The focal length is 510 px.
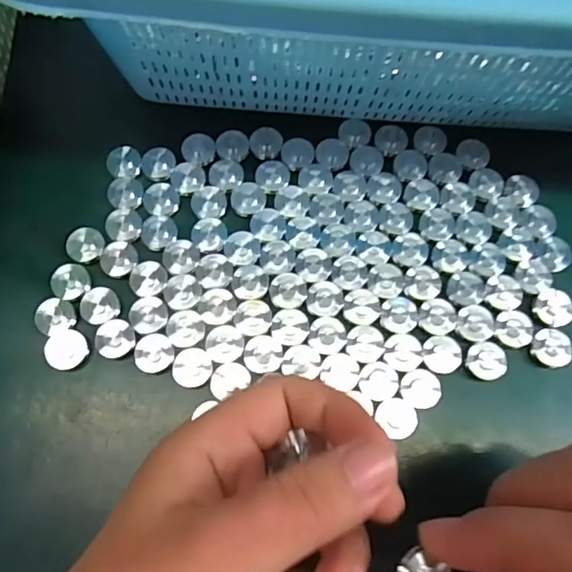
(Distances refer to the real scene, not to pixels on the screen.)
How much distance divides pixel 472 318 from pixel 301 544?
12.7 centimetres

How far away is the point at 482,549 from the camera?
0.124 metres

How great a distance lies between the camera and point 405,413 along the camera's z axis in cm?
19.8

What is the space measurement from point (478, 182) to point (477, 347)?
7.5 cm

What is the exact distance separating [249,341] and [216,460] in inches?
2.61

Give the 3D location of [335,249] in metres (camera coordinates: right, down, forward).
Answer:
(0.021, -0.016, 0.221)

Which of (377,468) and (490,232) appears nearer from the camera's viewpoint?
(377,468)

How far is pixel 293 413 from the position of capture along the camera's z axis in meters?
0.158

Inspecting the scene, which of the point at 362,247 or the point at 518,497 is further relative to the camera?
the point at 362,247

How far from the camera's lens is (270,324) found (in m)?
0.209

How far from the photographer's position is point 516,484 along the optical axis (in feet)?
0.444

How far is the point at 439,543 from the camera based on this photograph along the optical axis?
0.437 ft

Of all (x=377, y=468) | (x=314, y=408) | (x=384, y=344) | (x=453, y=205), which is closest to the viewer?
(x=377, y=468)

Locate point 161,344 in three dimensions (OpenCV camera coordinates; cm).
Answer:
(-5.0, 2.3, 20.6)

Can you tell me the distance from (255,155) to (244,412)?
129mm

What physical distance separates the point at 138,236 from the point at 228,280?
0.044m

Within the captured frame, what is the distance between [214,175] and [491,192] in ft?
0.408

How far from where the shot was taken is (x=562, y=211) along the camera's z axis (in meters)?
0.240

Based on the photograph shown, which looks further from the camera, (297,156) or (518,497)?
(297,156)

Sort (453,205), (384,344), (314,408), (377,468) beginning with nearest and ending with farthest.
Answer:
(377,468) < (314,408) < (384,344) < (453,205)

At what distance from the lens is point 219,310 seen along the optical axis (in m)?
0.210

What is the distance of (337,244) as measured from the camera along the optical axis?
0.221m

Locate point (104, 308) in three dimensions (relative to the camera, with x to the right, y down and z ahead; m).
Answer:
(-0.074, 0.009, 0.210)
